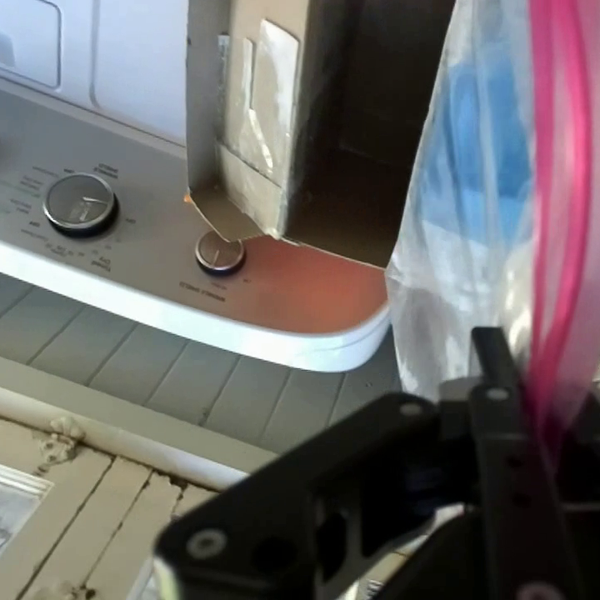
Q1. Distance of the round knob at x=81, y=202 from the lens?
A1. Relative to the camera, the round knob at x=81, y=202 sits at a depth of 63 cm.

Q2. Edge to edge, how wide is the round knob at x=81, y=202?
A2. Width-wise, the round knob at x=81, y=202 comes in at 7 cm.

